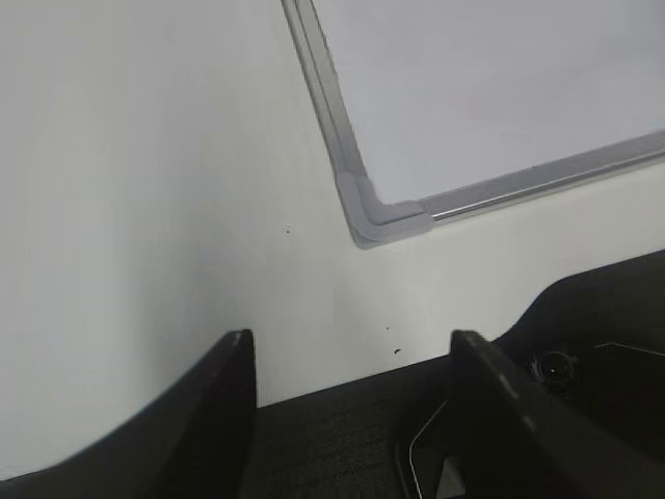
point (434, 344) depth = 11.8 inches
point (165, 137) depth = 13.3 inches
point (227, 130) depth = 13.3 inches
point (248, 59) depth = 13.7 inches
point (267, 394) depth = 11.7 inches
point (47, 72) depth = 14.0 inches
